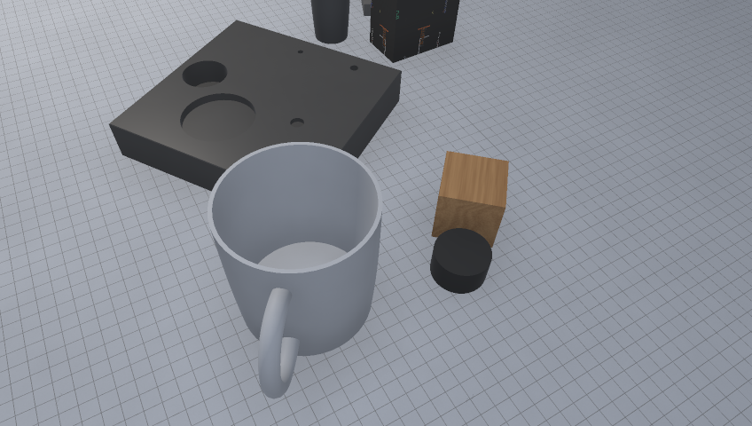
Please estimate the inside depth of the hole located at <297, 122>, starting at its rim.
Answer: 0.4 centimeters
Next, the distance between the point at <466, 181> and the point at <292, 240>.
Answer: 12.0 centimeters
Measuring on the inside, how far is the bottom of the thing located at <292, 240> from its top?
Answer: 8.5 centimeters
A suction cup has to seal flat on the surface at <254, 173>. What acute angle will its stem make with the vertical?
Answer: 90 deg
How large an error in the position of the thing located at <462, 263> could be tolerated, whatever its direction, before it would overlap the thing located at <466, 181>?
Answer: 0.5 centimeters
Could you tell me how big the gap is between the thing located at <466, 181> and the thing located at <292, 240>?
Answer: 5.2 centimeters
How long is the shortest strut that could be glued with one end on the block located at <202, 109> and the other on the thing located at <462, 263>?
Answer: 8.6 centimeters
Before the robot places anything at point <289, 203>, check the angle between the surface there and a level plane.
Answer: 89 deg
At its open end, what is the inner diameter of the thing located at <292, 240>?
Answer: 8.2 centimeters
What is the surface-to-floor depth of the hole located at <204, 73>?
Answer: 2.1 centimeters
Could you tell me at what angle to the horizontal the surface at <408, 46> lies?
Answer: 90 deg
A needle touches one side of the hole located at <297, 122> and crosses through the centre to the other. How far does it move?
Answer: 1.0 centimeters
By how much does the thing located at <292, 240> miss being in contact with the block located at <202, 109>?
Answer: 1.0 centimeters
